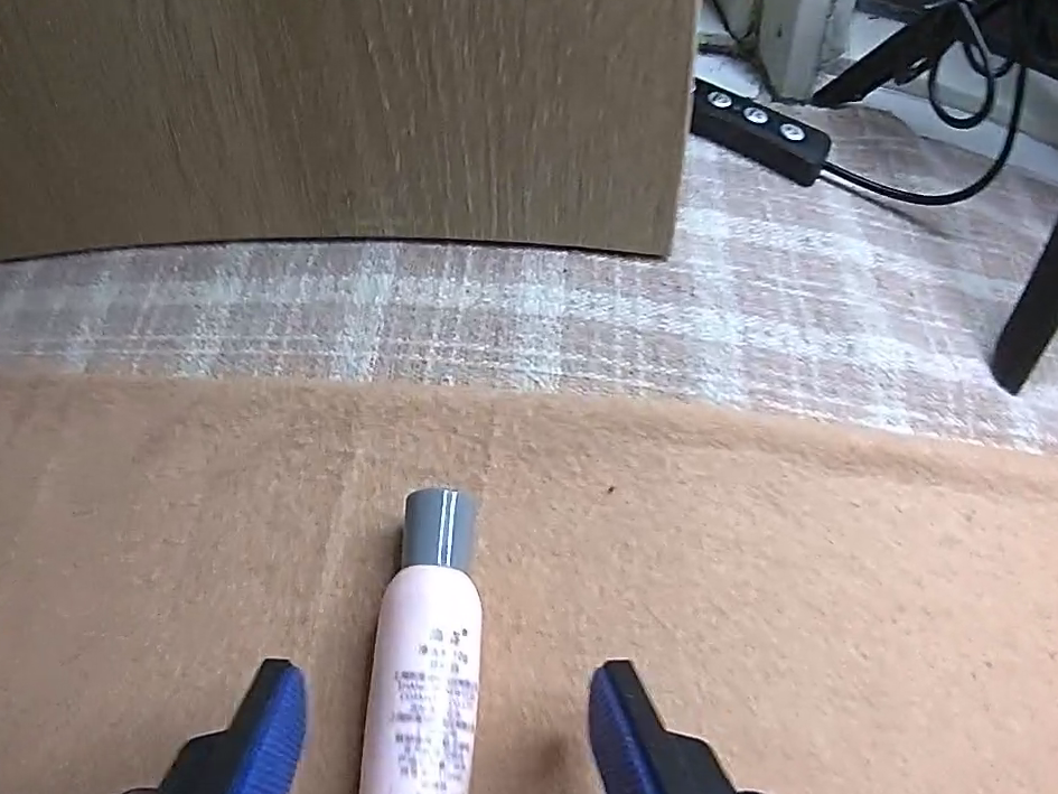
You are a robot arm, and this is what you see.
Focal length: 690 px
gripper aperture needed for the grey cap, in metres? Answer in JSON. Answer: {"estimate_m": 0.014}
